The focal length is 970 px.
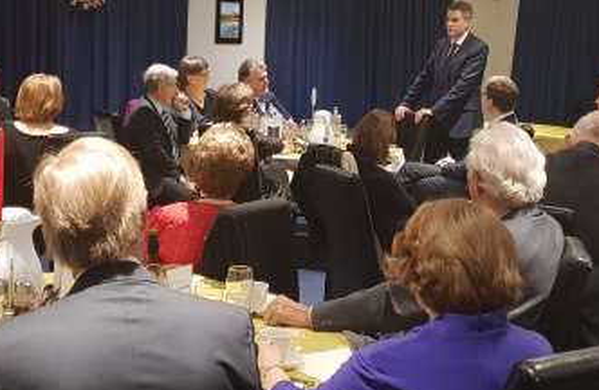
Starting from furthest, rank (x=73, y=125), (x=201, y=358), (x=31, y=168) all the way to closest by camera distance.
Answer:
(x=73, y=125) → (x=31, y=168) → (x=201, y=358)

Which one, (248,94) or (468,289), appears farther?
(248,94)

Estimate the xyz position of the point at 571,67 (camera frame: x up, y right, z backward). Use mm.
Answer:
(1622, 3442, -12250)

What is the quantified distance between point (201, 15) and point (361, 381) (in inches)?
354

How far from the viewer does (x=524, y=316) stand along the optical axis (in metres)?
2.97

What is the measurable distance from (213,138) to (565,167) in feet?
4.87

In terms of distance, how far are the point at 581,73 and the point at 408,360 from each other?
10.9 m

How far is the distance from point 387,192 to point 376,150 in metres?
0.21

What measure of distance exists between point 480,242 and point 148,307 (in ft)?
2.21

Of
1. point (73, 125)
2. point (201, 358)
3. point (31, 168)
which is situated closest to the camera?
point (201, 358)

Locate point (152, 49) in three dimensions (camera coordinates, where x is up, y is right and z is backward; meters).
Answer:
(1.54, -1.56, -10.09)

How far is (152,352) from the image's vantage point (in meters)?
1.70

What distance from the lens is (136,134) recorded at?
598 centimetres

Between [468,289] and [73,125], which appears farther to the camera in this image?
[73,125]

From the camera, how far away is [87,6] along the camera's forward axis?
9.47 m

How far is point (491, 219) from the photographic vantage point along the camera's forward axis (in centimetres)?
205

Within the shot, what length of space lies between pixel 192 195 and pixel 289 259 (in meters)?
2.14

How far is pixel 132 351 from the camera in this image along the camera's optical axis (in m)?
1.69

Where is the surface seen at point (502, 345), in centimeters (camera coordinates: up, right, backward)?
(-29, 40, -195)

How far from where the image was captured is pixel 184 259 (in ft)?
11.1

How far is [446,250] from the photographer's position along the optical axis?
76.8 inches

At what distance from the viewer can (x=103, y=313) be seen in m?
1.71

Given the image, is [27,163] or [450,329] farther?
[27,163]
